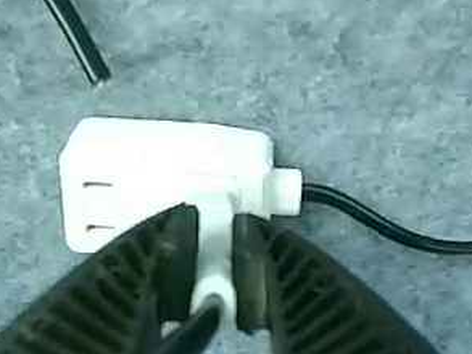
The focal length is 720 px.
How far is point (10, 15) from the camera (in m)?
0.171
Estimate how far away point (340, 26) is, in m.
0.169
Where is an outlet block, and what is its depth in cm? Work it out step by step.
Location: (157, 169)
Edges: (62, 189), (273, 151)
Size in the image = √((273 − 62)² + (189 − 151)²) = 214 px
Actual size ≈ 4.9 cm
Distance = focal length × actual size ÷ size in the image = 720 × 4.9 ÷ 214 = 16.5 cm
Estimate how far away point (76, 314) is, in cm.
9.8
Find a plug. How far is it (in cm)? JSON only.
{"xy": [207, 279], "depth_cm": 12.0}
